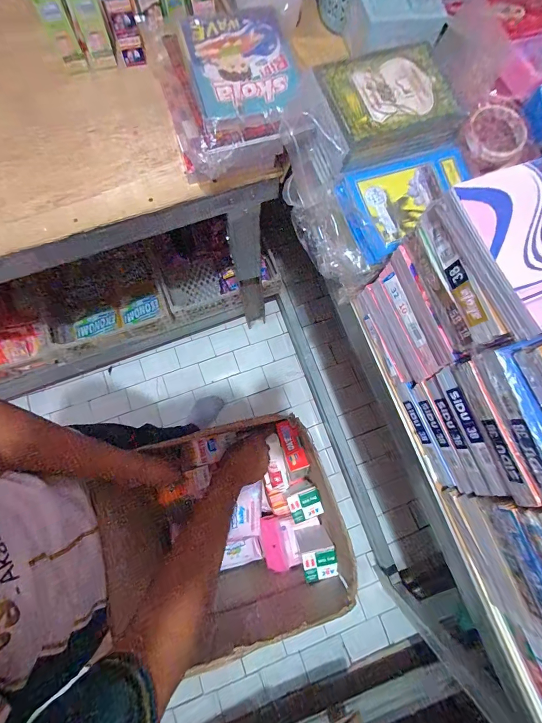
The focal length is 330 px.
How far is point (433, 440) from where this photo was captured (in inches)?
19.18

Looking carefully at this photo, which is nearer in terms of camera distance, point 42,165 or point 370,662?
point 42,165

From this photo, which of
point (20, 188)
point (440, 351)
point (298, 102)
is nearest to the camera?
point (440, 351)

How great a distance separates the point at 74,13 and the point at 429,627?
5.468ft

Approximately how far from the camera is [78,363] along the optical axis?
118.3 centimetres

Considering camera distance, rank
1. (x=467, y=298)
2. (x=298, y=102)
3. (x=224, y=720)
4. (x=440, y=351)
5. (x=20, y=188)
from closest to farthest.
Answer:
(x=467, y=298) → (x=440, y=351) → (x=298, y=102) → (x=20, y=188) → (x=224, y=720)

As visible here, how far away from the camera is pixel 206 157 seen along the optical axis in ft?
1.654

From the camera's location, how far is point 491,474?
399 millimetres

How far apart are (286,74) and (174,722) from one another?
169.9 cm

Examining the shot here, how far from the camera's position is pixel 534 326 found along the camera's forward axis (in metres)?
0.296

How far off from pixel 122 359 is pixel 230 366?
0.412 m

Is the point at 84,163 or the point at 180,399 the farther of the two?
the point at 180,399

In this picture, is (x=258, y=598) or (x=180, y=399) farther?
(x=180, y=399)

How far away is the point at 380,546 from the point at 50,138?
146.2 centimetres

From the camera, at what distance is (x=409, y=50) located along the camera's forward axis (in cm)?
51.4

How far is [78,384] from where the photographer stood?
126.4 cm

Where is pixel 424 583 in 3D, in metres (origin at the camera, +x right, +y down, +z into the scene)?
(0.495, 0.713, 1.067)

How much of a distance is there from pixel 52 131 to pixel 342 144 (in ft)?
1.831

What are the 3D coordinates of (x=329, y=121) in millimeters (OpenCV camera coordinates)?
(87, -353, 488)

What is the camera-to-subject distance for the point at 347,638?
1.123 meters

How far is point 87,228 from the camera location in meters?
0.580

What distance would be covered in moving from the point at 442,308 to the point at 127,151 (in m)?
0.619

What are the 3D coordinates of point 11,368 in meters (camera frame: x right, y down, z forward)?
(-0.847, 0.024, 1.085)
